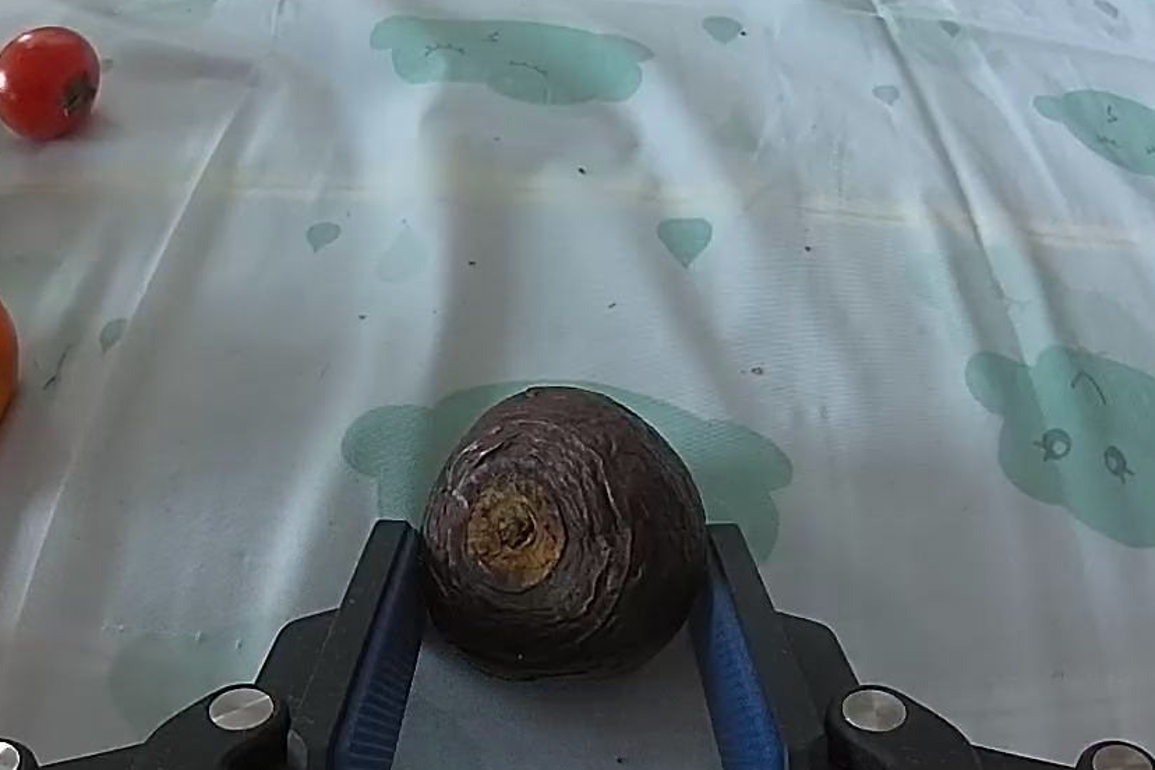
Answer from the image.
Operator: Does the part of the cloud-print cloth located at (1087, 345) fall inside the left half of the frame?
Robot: No
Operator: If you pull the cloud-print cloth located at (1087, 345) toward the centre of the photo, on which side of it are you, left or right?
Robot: Left
